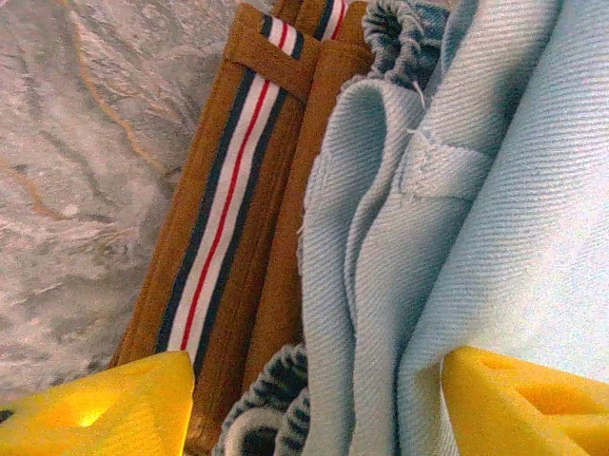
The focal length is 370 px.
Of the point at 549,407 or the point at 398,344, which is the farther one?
the point at 398,344

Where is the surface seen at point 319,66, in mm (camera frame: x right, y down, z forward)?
(4, -69, 158)

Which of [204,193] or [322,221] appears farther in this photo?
[204,193]

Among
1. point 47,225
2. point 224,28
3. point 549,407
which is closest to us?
point 549,407

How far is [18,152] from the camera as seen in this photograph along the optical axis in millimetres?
135

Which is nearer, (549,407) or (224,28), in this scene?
(549,407)

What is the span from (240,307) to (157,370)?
0.245ft

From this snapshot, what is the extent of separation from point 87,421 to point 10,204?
3.96 inches

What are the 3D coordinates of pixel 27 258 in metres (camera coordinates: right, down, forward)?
(-0.105, 0.011, 0.138)

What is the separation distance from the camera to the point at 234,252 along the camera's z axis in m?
0.152

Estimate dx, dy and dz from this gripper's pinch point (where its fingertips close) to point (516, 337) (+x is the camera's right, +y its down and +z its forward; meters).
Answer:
(0.052, -0.007, 0.002)

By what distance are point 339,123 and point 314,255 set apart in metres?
0.035

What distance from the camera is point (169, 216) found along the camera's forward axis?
0.141 metres

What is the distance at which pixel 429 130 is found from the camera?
0.085 meters

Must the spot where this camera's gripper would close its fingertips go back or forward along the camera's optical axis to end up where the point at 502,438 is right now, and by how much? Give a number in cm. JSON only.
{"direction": "back", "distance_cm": 2.7}

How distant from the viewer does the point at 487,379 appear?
0.072 m

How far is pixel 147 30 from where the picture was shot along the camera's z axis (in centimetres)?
15.3

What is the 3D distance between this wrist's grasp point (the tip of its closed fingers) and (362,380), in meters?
0.012

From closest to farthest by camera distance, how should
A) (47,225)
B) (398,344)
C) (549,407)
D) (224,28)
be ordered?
(549,407)
(398,344)
(47,225)
(224,28)

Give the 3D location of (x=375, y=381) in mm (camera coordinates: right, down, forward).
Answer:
(16, 38, 91)

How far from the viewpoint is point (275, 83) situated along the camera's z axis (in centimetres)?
15.5

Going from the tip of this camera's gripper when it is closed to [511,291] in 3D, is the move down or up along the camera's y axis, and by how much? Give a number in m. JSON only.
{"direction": "up", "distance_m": 0.021}

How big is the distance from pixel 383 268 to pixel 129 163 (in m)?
0.117

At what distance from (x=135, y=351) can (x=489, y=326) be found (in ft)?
0.379

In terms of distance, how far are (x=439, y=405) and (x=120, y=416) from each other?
0.238 ft

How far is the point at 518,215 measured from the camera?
8.0 centimetres

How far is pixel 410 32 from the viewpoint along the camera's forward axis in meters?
0.119
